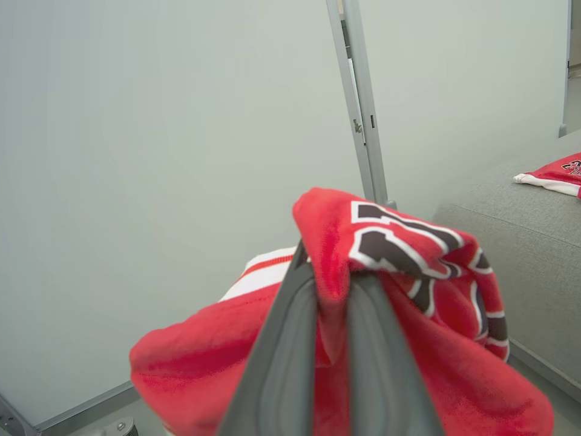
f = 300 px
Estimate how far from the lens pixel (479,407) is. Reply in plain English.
Relative to the camera, pixel (479,407) sits at a depth of 8.3 centimetres.
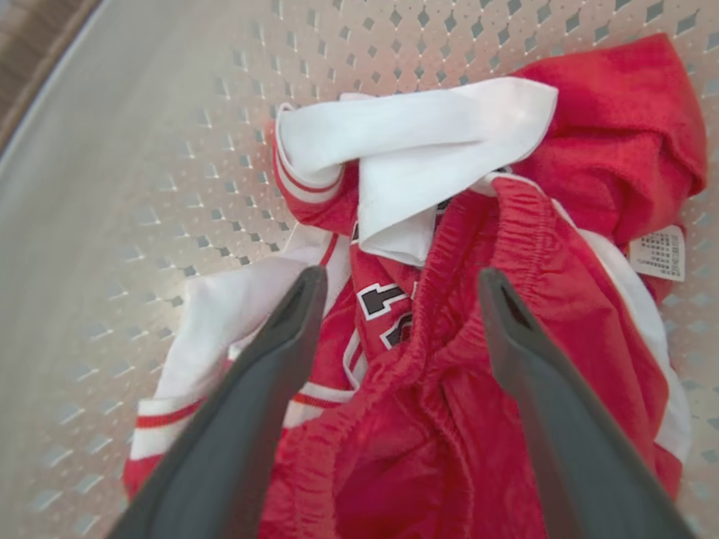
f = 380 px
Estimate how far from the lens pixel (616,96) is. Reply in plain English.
Relative to the camera, pixel (616,96) sits at a depth of 13.8 centimetres.
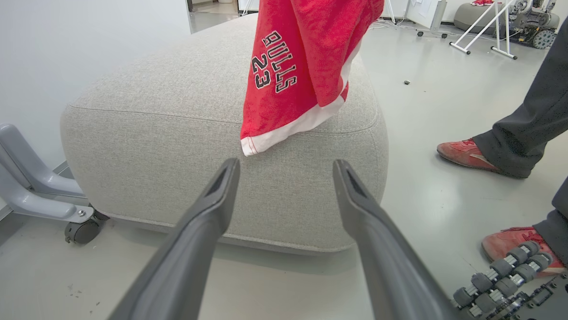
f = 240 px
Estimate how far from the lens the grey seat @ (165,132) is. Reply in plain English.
Relative to the camera, the grey seat @ (165,132) sits at a depth of 32.3 centimetres.
